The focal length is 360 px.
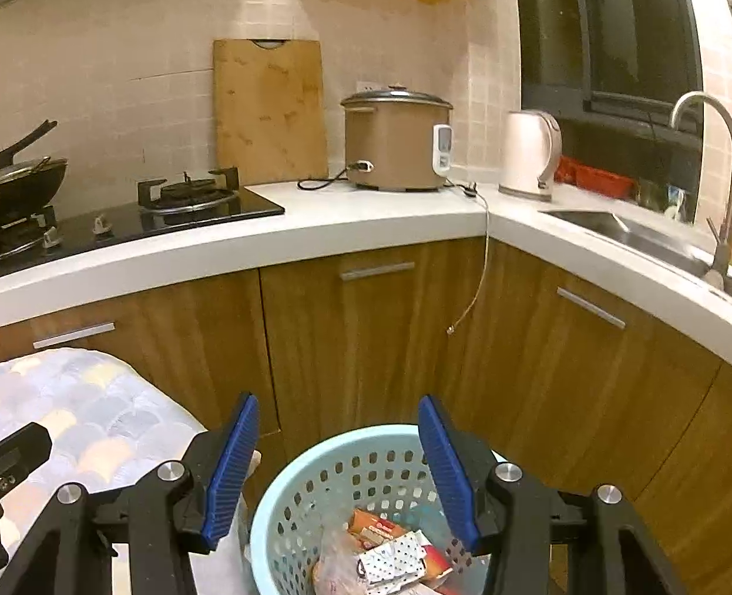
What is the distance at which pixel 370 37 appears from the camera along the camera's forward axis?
0.968 metres

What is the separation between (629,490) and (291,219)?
75.4 cm

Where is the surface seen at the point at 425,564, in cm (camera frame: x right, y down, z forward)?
(7.7, 31.7, 34.2)

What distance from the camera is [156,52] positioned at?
2.289 ft

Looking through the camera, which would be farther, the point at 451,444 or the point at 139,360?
the point at 139,360

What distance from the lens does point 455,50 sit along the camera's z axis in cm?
99.2

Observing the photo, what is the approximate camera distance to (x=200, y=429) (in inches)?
12.22

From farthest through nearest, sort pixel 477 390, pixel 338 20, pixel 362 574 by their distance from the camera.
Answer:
pixel 338 20 → pixel 477 390 → pixel 362 574

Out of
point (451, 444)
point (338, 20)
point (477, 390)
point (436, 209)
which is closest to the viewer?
point (451, 444)

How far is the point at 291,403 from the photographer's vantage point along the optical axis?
0.644 m

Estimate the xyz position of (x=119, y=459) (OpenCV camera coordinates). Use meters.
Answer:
(-0.219, 0.144, 0.244)

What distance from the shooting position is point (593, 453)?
0.526m

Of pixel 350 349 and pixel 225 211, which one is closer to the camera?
pixel 225 211

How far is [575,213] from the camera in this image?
0.740 metres

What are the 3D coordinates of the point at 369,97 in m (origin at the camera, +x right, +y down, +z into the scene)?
(0.015, -0.449, 0.728)

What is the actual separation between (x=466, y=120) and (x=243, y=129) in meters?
0.699

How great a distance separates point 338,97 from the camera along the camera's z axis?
1009mm

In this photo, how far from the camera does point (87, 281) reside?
0.376 m

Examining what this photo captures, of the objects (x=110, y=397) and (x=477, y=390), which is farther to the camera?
(x=477, y=390)

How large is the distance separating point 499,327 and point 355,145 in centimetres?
52.9

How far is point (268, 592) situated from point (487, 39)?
1431 millimetres

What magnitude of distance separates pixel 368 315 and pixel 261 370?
8.35 inches

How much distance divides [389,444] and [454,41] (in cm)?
123.0
